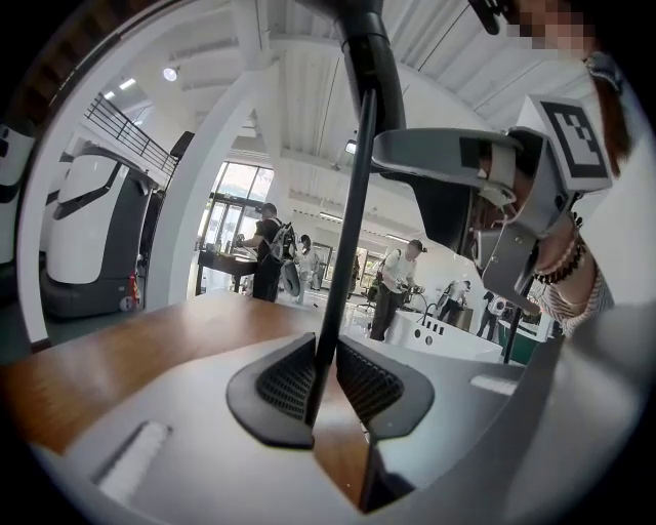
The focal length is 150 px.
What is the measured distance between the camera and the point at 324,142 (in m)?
2.133

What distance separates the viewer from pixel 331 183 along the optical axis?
335.0 centimetres

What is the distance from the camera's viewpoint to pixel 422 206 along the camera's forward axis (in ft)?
0.446

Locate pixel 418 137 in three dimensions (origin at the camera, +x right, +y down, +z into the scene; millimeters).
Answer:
(61, -82, 79)

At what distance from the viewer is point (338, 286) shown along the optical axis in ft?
0.302

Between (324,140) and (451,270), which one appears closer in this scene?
(324,140)

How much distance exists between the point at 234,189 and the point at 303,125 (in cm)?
573.3

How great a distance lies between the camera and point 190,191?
30.31 inches

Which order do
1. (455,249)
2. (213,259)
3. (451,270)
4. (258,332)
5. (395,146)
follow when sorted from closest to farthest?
(395,146)
(455,249)
(258,332)
(213,259)
(451,270)

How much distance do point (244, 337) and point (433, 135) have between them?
0.594 m

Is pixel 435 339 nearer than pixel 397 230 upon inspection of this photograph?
Yes

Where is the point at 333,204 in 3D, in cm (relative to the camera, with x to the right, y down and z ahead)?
(17.6, -164.9, 442.0)

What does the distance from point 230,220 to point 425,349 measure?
7.449 meters

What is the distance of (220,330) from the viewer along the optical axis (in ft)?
1.380

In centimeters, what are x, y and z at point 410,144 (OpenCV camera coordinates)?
(5.6, -7.8, 8.2)

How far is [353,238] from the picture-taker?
9.1cm

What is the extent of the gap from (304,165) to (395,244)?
4180 mm

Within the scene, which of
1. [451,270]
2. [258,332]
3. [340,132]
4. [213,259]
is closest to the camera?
[258,332]

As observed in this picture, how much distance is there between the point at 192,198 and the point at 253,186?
645.3 centimetres

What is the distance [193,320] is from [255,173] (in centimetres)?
756.5

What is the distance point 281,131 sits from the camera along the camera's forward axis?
2.004 m

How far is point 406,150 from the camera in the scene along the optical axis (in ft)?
0.278

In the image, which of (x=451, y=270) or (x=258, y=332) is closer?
(x=258, y=332)
